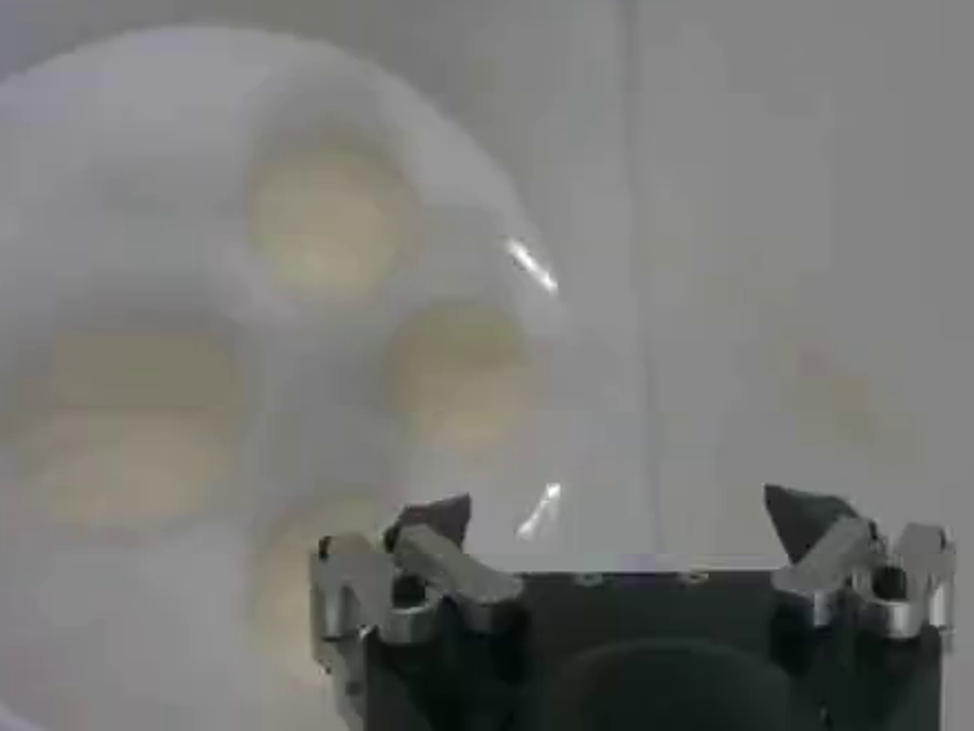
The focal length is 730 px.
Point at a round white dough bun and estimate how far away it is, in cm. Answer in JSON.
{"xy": [335, 202], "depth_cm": 35.4}
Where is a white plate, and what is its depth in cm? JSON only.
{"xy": [65, 211], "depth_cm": 26.9}
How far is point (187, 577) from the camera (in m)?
0.289
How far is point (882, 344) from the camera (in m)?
0.405
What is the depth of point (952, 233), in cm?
38.2
